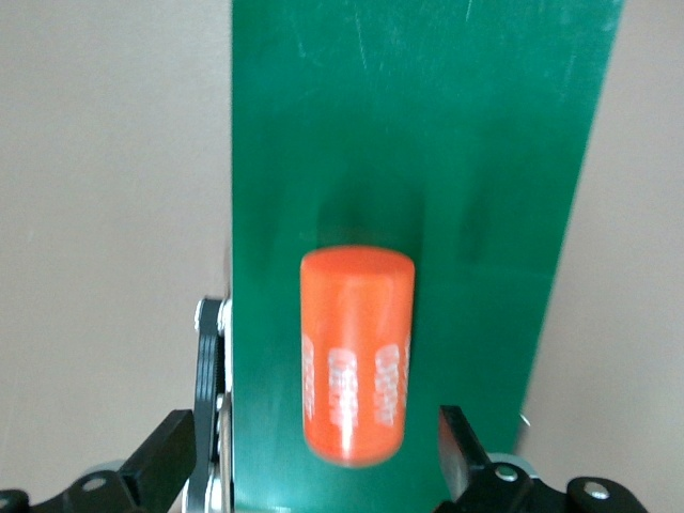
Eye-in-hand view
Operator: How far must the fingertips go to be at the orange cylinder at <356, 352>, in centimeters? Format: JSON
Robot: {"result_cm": 3.2}
